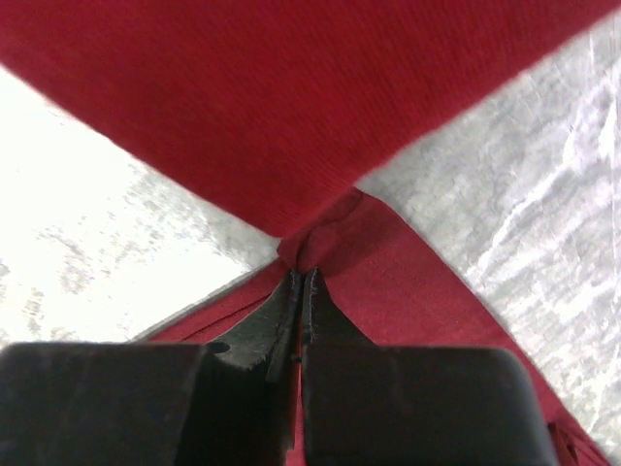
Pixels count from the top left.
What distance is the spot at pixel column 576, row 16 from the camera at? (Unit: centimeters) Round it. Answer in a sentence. It's about 4 cm away.
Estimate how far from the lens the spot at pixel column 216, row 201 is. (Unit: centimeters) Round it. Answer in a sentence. The depth is 6 cm.
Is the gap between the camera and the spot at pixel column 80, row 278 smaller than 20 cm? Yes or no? Yes
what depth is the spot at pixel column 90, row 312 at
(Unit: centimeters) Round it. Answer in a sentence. I'd estimate 15 cm.
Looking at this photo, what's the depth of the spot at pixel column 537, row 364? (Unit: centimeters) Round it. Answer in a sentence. It's roughly 21 cm from the lens.
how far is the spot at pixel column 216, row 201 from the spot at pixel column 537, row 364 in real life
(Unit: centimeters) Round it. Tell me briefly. Close to 22 cm.
